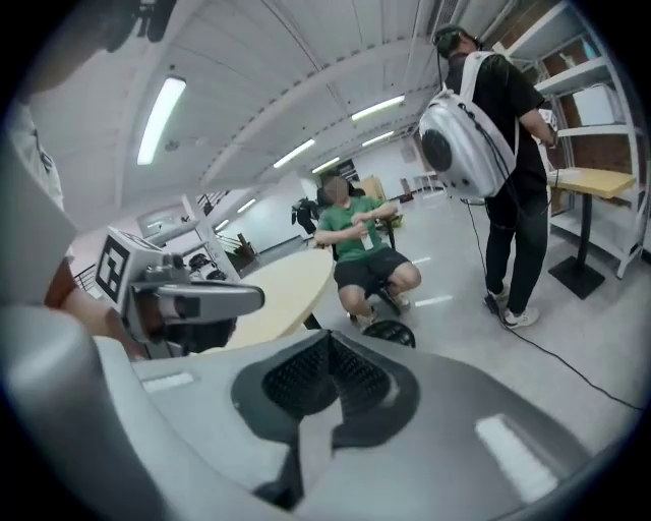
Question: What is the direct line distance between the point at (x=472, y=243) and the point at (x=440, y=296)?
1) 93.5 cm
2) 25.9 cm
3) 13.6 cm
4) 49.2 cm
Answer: 1) 93.5 cm

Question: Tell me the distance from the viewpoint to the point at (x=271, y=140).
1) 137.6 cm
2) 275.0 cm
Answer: 2) 275.0 cm

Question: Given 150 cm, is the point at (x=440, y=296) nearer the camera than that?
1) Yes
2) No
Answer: 1) Yes

